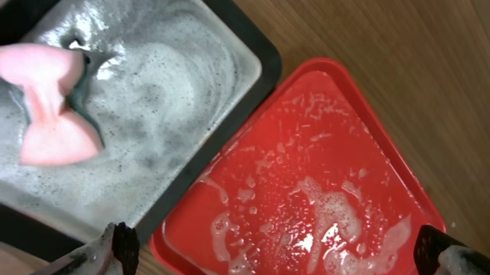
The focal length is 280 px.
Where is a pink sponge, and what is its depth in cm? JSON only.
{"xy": [52, 107], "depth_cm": 23.4}
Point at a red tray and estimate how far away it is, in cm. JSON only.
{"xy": [413, 201], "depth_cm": 44.2}
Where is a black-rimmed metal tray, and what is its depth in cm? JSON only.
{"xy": [257, 64], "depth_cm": 30.1}
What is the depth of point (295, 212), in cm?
35.7
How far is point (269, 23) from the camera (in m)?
0.307
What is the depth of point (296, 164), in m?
0.346
